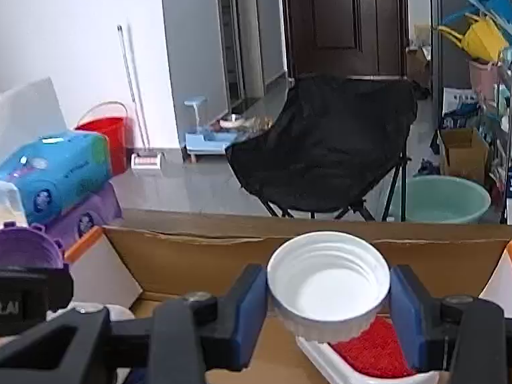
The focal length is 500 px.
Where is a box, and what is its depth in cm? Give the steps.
Pixel: (466, 151)
Opposite edges: (443, 157), (487, 157)
Size in pixels = 487 − 443 = 44 px
True size ≈ 19.9 cm
Depth = focal length × true size ÷ size in pixels = 500 × 19.9 ÷ 44 = 226.1 cm
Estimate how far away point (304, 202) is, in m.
1.45
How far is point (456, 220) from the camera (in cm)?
174.5
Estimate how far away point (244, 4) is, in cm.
390.1
